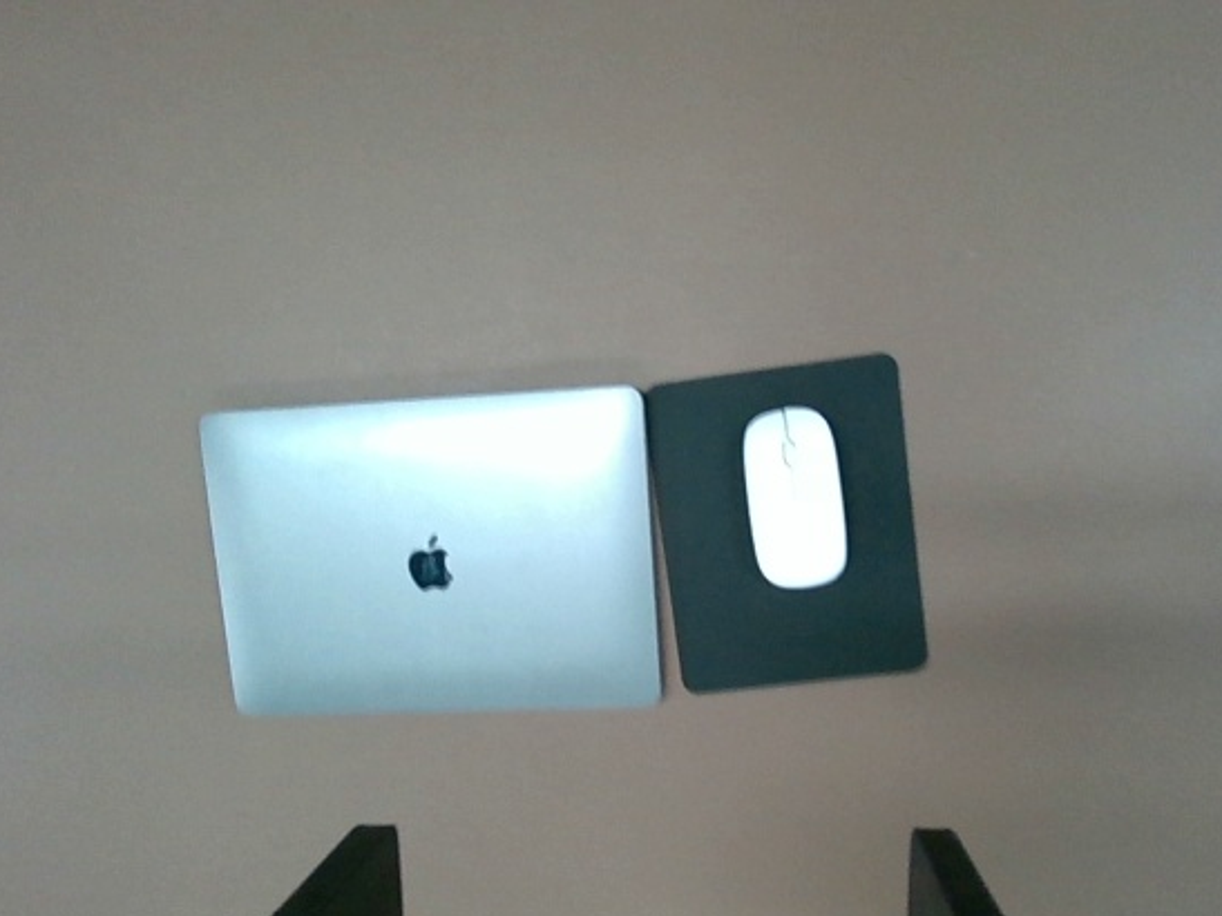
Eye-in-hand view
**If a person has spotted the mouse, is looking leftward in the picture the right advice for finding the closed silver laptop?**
yes

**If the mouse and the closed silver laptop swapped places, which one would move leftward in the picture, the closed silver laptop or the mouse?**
the mouse

